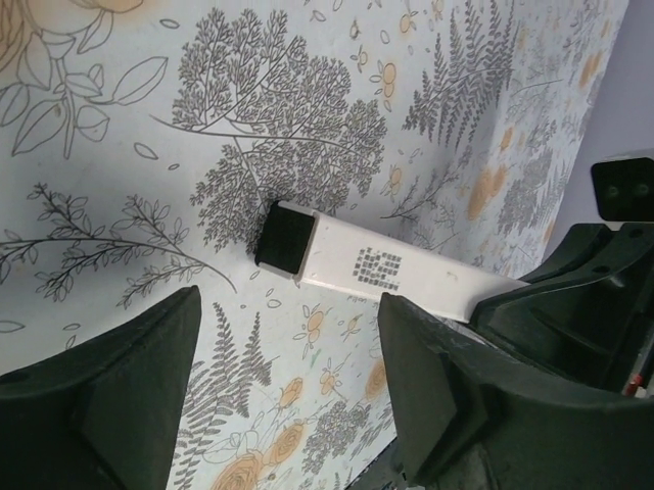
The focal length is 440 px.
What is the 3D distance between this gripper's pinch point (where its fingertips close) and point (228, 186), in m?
0.05

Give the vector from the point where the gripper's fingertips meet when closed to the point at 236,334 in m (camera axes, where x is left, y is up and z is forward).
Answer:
(0.028, -0.019, 0.043)

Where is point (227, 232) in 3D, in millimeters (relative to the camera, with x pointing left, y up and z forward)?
(39, 5, 168)

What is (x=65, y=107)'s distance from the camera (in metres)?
0.11

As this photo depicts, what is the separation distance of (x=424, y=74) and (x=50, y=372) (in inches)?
9.05

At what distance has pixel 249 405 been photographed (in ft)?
0.72

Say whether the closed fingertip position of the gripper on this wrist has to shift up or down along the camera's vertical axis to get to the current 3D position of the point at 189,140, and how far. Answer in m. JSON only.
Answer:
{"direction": "up", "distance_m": 0.055}

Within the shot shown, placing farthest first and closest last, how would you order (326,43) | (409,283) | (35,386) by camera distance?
(409,283) > (326,43) > (35,386)

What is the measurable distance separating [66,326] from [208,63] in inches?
3.66

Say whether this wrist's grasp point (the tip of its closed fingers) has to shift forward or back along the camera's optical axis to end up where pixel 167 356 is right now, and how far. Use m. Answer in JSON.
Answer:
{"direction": "back", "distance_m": 0.039}

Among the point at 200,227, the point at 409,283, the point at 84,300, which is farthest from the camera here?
the point at 409,283

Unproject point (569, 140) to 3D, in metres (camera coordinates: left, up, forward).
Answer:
(-0.313, 0.136, 0.588)

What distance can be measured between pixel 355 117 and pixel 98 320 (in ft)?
0.46

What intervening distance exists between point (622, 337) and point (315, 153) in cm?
18.7

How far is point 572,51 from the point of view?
46.1 centimetres

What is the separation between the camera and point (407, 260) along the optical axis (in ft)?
0.67

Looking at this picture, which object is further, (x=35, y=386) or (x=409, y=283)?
(x=409, y=283)

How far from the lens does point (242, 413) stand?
0.707ft

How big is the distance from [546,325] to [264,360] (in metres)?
0.15

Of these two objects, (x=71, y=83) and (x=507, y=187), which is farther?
(x=507, y=187)

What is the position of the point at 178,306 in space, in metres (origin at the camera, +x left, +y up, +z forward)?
(0.042, -0.018, 0.122)

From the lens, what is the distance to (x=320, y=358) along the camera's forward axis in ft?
0.85

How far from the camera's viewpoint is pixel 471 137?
327mm

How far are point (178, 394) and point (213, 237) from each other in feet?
0.20

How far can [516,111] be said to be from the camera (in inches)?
15.18

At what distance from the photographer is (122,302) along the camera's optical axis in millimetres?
141

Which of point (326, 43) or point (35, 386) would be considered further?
point (326, 43)
